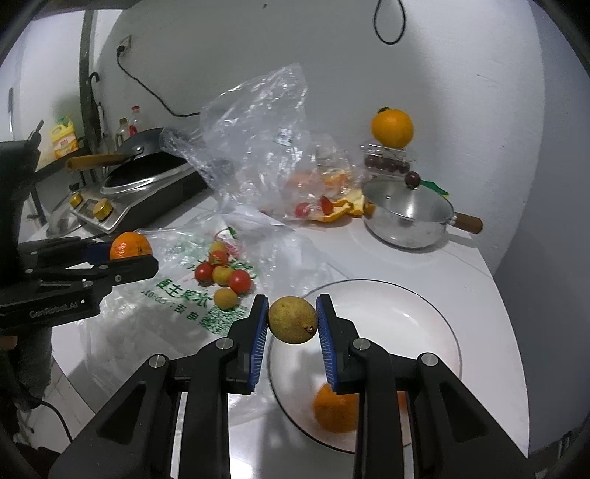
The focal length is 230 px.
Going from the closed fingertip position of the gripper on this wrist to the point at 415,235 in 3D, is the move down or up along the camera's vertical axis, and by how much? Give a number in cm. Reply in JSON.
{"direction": "up", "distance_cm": 4.5}

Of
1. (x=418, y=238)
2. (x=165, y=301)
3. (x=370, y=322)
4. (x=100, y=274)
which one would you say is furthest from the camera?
(x=418, y=238)

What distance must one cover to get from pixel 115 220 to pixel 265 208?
260mm

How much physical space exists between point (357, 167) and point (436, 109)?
0.993 feet

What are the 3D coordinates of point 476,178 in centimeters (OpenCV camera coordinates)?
(53.7, -18.3, 48.0)

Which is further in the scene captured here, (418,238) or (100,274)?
(418,238)

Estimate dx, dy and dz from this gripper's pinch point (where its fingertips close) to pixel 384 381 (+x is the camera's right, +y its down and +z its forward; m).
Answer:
(0.028, 0.007, -0.073)

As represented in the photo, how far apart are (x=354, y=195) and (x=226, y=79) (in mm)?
525

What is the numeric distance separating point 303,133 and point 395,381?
37.8 centimetres

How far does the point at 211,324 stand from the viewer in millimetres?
228

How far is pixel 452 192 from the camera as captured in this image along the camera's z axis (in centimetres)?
53.1

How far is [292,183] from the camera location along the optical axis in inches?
14.48

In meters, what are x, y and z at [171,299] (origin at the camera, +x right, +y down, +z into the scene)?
(-0.153, 0.075, 0.254)

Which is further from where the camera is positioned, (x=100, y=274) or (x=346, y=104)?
(x=346, y=104)

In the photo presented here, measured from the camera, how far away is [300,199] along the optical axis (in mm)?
377

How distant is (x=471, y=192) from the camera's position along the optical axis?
507 mm

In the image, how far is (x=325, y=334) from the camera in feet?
0.292

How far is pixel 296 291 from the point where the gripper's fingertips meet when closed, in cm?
13.2

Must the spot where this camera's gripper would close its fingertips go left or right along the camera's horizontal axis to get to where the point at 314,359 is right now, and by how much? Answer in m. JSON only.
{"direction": "right", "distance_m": 0.020}

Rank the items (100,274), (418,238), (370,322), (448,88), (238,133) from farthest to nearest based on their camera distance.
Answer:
(448,88)
(238,133)
(418,238)
(370,322)
(100,274)

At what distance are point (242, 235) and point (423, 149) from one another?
1.721 feet

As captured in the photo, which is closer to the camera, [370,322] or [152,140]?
[370,322]

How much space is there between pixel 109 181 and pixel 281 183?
438 mm

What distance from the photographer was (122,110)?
26.61 inches

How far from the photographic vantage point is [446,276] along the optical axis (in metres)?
0.277

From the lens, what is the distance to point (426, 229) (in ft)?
0.954

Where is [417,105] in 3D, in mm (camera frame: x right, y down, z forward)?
(327, -351, 444)
